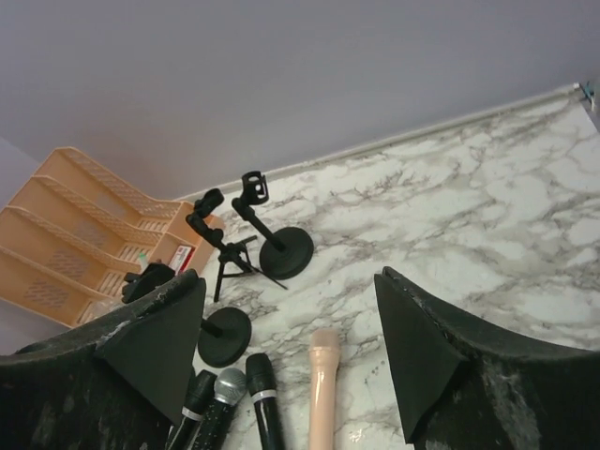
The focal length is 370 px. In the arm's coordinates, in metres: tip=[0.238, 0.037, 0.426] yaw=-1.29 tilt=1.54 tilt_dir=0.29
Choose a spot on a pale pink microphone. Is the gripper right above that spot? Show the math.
Pale pink microphone: at (323, 352)
Spot straight below the gripper: (444, 435)
Gap right in the image: about -0.139 m
Gap up in the image: about 0.114 m
Image right, in the arm's axes = (cos(yaw), sin(yaw)) = (cos(-1.29), sin(-1.29)) = (0.277, -0.961)
Image up, in the arm's axes = (-sin(yaw), cos(yaw)) = (0.961, 0.277)
Move = gap right * image right + gap up * image up = -0.139 * (0.277, -0.961) + 0.114 * (0.961, 0.277) = (0.071, 0.165) m
Goal = tip + move = (0.238, 0.037) + (0.071, 0.165) = (0.309, 0.202) m
Distance to move = sqrt(0.071^2 + 0.165^2) = 0.180 m
Lined up (within 0.02 m)? 0.180 >= 0.02, so no
